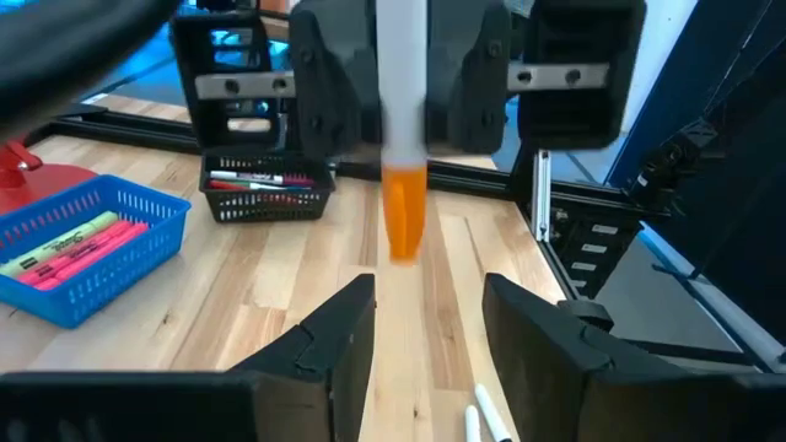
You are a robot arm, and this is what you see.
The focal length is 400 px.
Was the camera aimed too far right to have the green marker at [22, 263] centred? yes
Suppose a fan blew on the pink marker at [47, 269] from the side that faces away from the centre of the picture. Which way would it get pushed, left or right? right
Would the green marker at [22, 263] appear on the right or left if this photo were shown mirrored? right
